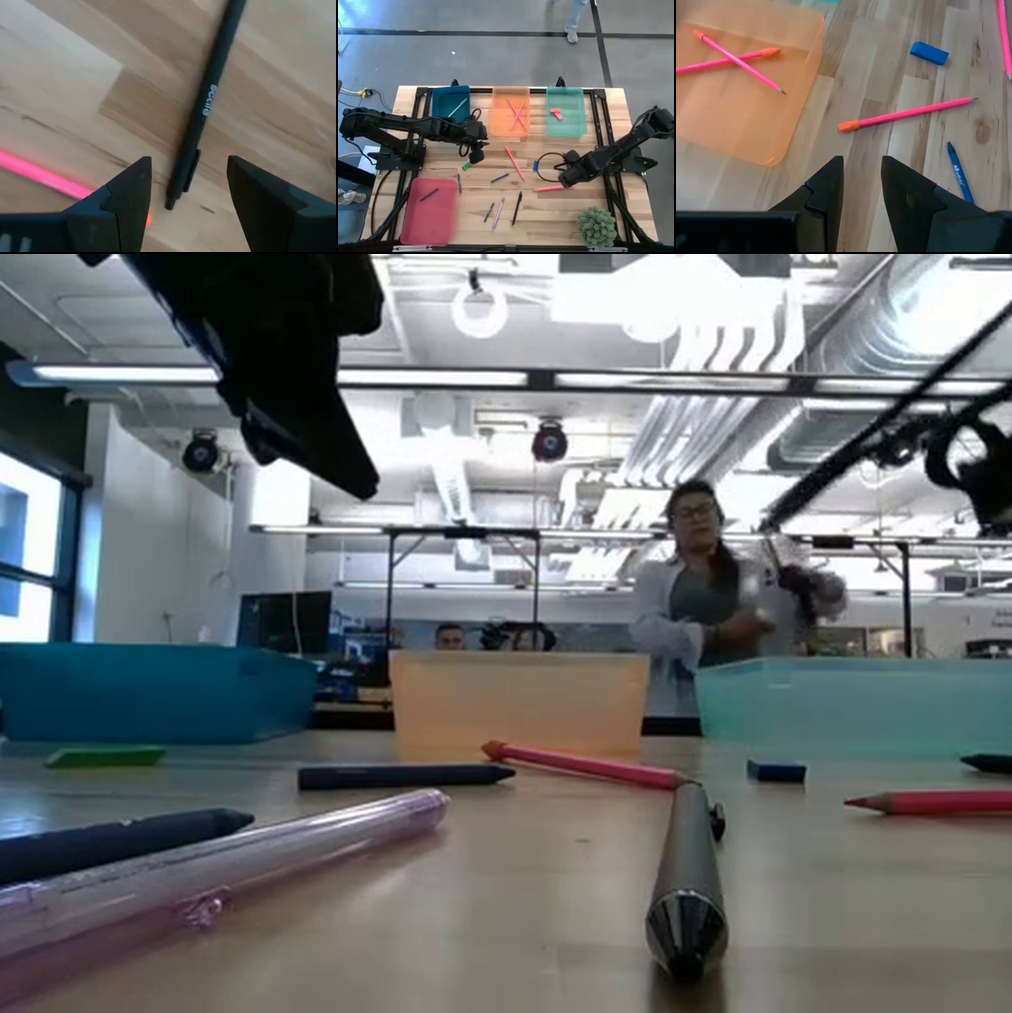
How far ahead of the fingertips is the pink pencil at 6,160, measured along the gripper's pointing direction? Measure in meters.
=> 0.027 m
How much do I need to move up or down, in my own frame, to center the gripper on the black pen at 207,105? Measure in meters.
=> Up: 0.021 m
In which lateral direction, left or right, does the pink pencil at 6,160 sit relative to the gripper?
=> Left
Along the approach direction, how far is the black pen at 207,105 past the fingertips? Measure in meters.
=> 0.032 m
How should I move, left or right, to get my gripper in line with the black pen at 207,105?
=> Right
